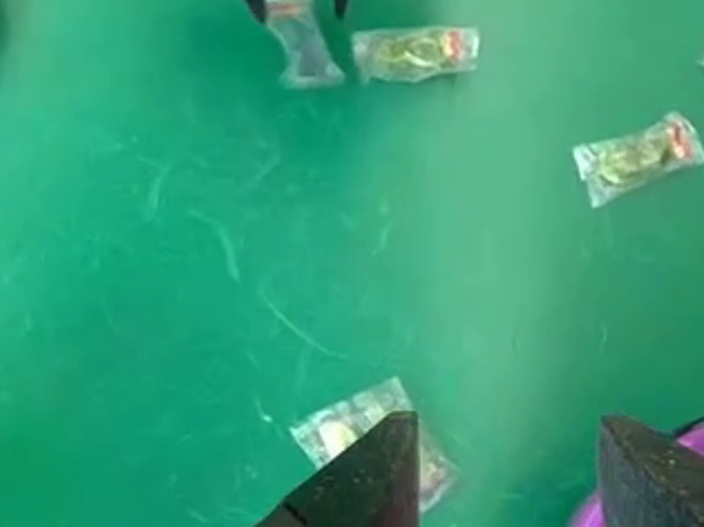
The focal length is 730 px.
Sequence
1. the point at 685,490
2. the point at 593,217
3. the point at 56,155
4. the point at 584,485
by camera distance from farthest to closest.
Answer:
1. the point at 56,155
2. the point at 593,217
3. the point at 584,485
4. the point at 685,490

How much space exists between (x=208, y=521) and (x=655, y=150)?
0.34 metres

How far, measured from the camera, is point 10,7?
482 mm

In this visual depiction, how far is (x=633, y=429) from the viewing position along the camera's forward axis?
3.71 inches

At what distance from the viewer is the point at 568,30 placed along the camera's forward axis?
455mm

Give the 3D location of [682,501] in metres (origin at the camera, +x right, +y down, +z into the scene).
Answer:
(0.035, 0.025, 0.071)

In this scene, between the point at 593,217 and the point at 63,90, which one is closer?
the point at 593,217

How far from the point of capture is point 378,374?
41.9cm

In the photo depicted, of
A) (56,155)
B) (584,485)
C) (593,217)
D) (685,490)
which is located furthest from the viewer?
(56,155)

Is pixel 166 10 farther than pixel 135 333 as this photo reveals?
Yes

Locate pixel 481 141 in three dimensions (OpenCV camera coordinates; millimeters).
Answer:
(81, -74, 444)

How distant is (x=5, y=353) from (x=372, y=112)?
25.5 cm

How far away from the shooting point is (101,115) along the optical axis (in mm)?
464

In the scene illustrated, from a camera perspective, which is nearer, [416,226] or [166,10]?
[416,226]

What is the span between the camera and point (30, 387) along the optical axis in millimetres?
432

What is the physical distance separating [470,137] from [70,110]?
0.24m

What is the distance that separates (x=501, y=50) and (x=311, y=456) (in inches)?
10.77

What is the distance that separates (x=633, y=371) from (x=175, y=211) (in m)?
0.29

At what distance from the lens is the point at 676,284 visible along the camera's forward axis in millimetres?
417

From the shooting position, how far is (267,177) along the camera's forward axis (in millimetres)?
449

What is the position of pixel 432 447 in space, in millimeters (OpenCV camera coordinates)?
(47, 106, 407)

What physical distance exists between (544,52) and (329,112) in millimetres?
140

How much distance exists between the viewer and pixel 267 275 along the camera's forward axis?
1.431 feet
